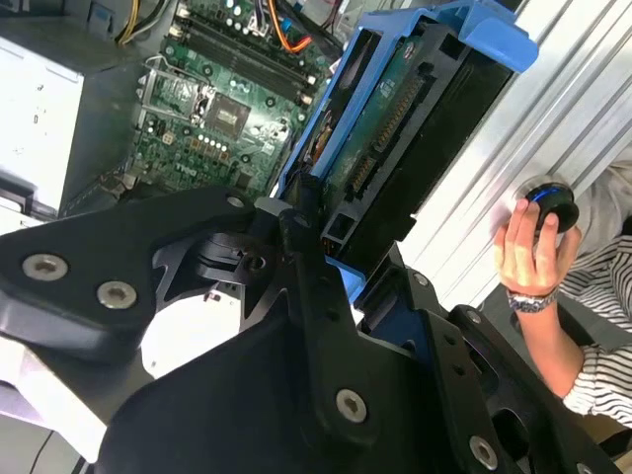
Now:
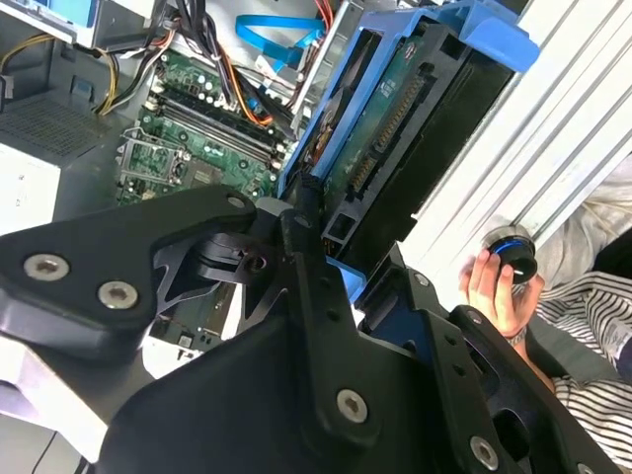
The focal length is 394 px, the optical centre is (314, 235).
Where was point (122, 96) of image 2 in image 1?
[144, 22]
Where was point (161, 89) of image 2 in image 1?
[186, 13]
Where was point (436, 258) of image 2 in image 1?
[468, 211]
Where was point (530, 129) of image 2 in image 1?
[574, 65]
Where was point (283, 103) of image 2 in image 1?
[320, 22]
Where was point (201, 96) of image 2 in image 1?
[229, 22]
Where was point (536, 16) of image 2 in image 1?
out of view
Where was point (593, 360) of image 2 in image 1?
[613, 338]
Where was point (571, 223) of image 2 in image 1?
[597, 188]
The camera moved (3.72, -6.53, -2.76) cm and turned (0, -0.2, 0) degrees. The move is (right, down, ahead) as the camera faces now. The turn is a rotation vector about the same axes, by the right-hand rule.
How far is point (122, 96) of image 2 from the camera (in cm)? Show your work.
In image 1: (144, 22)
Lens distortion: small
With the camera's turn undone = (144, 22) rotated by (0, 0.2, 0) degrees = (146, 22)
Parallax in y = 22 - 96 = -74 px
Pixels from centre = 22 - 235 = -213 px
Depth = (focal length * move down - pixels from centre * move ahead) / parallax = (394 * (-6.53) - (-213) * (-2.76)) / (-74) = (-2572.82 - 587.88) / (-74) = -3160.7 / (-74) = 42.7 cm
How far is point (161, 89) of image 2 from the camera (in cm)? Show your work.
In image 1: (186, 13)
Lens distortion: small
With the camera's turn undone = (186, 13) rotated by (0, 0.2, 0) degrees = (188, 13)
Parallax in y = 13 - 89 = -76 px
Pixels from centre = 13 - 235 = -222 px
Depth = (focal length * move down - pixels from centre * move ahead) / parallax = (394 * (-6.53) - (-222) * (-2.76)) / (-76) = (-2572.82 - 612.72) / (-76) = -3185.54 / (-76) = 41.9 cm
